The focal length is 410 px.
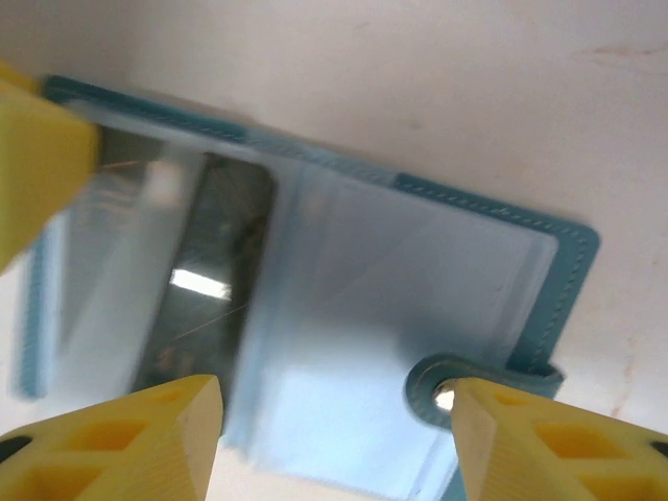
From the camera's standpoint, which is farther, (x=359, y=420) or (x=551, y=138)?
(x=359, y=420)

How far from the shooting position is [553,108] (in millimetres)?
105

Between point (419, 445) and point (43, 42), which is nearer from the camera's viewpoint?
point (43, 42)

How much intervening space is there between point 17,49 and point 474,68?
0.123 m

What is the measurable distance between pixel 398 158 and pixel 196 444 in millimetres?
83

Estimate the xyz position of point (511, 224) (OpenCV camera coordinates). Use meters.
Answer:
(0.049, -0.007, 0.112)

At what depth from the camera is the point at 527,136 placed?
10.7 centimetres

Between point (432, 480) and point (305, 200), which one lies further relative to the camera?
point (432, 480)

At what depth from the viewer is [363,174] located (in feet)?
0.368

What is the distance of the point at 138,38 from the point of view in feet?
0.354

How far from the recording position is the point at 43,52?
0.111 meters

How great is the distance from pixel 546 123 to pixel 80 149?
11.6cm

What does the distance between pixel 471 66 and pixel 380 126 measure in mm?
27

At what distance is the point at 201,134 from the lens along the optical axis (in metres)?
0.112

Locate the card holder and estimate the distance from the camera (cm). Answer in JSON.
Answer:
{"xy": [344, 282], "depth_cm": 11.9}

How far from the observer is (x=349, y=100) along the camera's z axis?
108 mm

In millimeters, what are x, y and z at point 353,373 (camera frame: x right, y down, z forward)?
(7, 38, 127)

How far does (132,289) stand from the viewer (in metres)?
0.125
